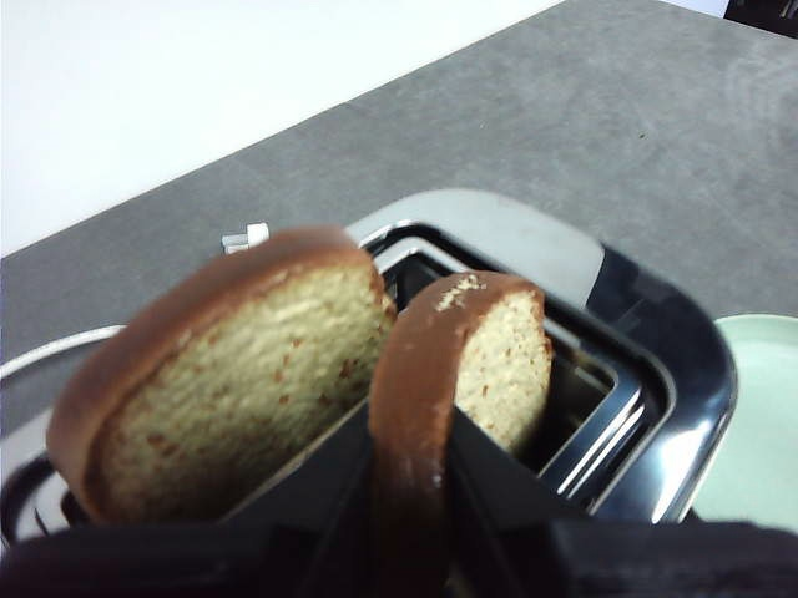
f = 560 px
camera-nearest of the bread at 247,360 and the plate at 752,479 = the bread
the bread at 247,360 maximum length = 100mm
